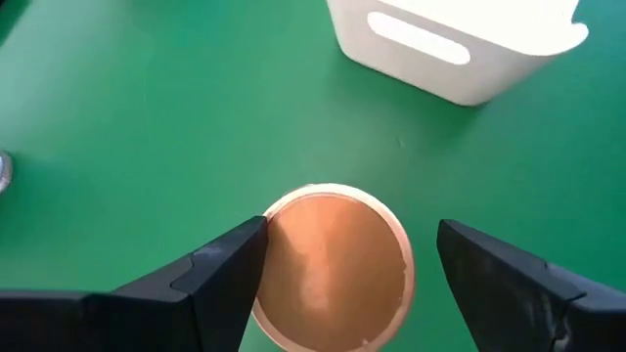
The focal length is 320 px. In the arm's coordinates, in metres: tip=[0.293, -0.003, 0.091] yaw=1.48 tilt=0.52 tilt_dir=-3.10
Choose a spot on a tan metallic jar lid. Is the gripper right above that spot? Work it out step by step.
Tan metallic jar lid: pixel (334, 264)
Spot straight below the gripper: (345, 234)
Gap right in the image ~ -0.003 m
Gap up in the image ~ -0.010 m
Image right, in the arm's axes = (cos(yaw), sin(yaw)) = (cos(1.48), sin(1.48)) = (0.091, 0.996)
Image up, in the arm's axes = (-sin(yaw), cos(yaw)) = (-0.996, 0.091)
Move = gap right * image right + gap up * image up = -0.003 * (0.091, 0.996) + (-0.010) * (-0.996, 0.091) = (0.010, -0.004) m
Goal = tip + move = (0.293, -0.003) + (0.010, -0.004) = (0.303, -0.007) m
Length of the move = sqrt(0.010**2 + (-0.004)**2) = 0.011 m
Lined up (within 0.02 m)? 0.011 < 0.02, so yes
